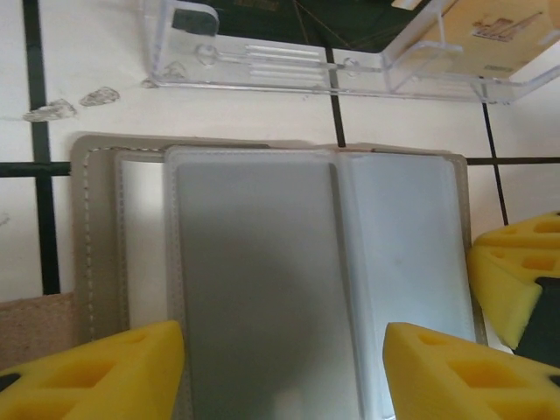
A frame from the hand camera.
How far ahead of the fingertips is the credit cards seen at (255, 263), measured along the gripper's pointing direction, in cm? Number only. 1.8
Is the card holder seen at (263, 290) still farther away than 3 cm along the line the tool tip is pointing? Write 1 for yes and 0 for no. 0
